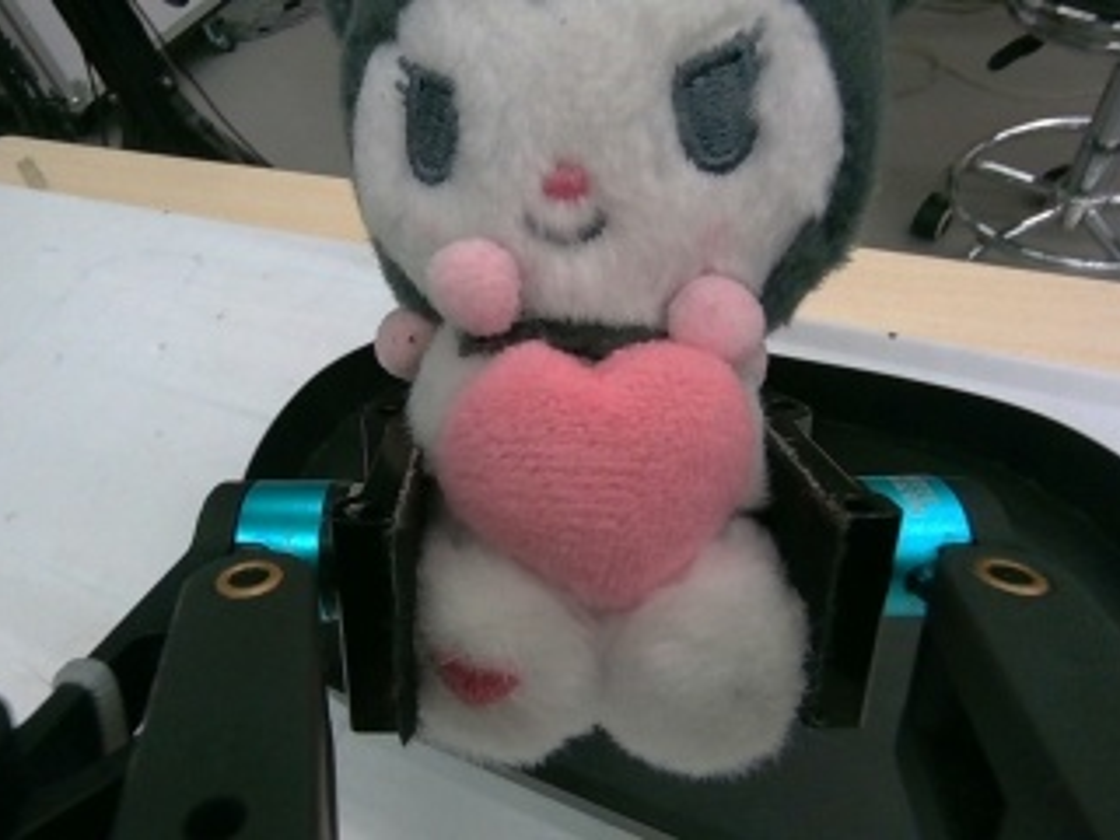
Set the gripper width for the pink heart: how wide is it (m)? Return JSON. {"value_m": 0.029}
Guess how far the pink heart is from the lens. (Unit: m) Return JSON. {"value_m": 0.073}
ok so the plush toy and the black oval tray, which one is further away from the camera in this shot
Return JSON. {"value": "black oval tray"}
